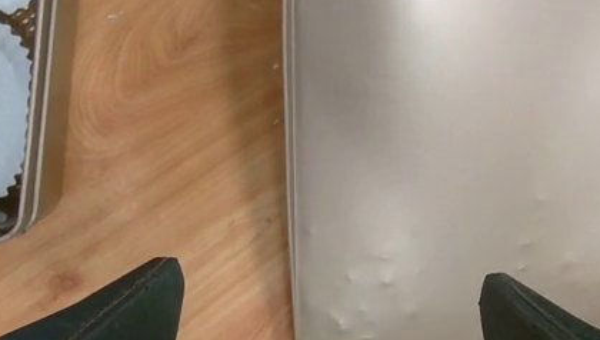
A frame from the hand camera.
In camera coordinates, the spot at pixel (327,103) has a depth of 25.9 cm.
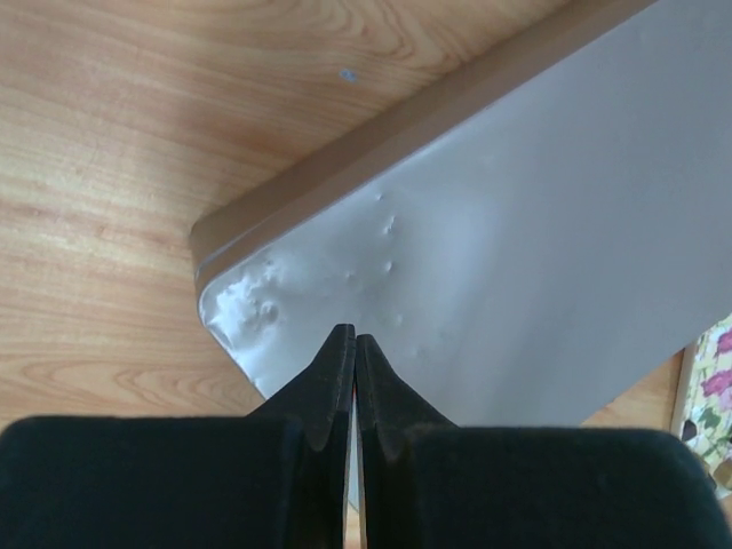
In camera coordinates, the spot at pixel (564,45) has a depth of 20.7 cm.
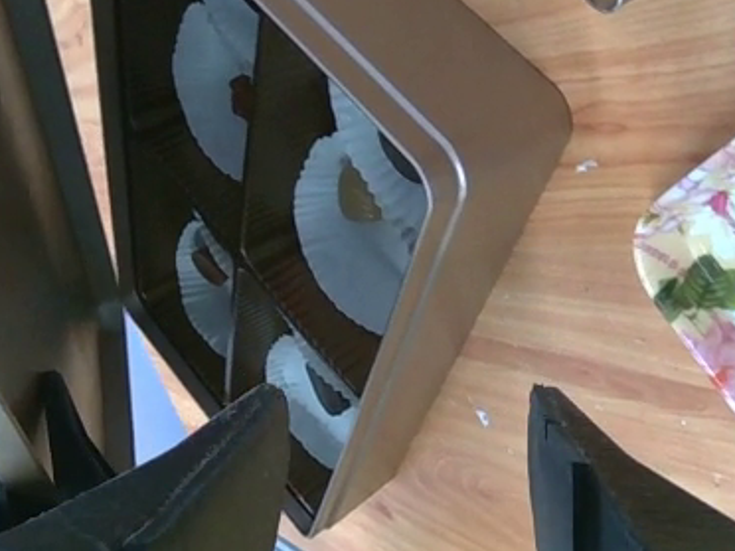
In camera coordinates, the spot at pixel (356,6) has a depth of 27.1 cm.
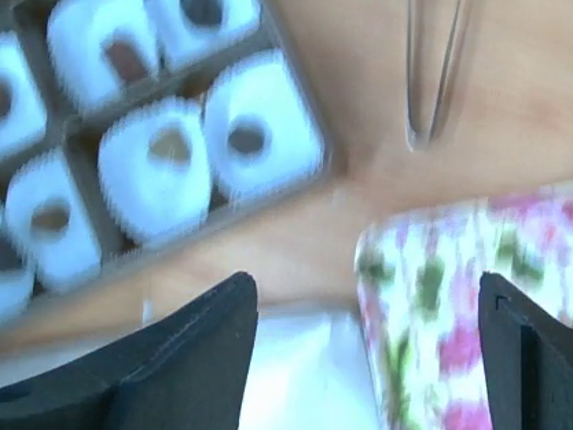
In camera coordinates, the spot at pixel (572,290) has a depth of 35.1 cm.
